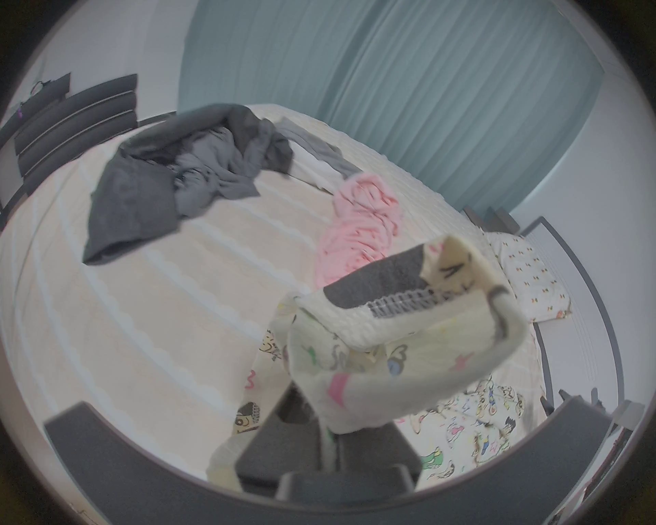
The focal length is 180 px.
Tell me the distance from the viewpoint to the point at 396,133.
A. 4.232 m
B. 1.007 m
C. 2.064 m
B.

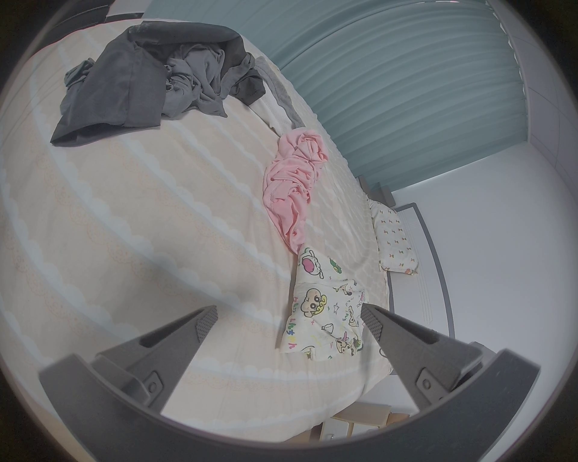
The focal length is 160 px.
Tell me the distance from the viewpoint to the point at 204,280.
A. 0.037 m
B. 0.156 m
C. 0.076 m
B.

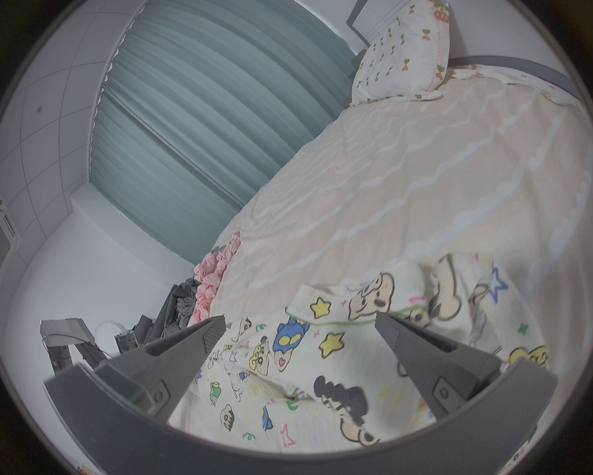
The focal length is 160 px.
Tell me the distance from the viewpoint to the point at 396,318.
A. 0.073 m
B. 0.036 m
A.

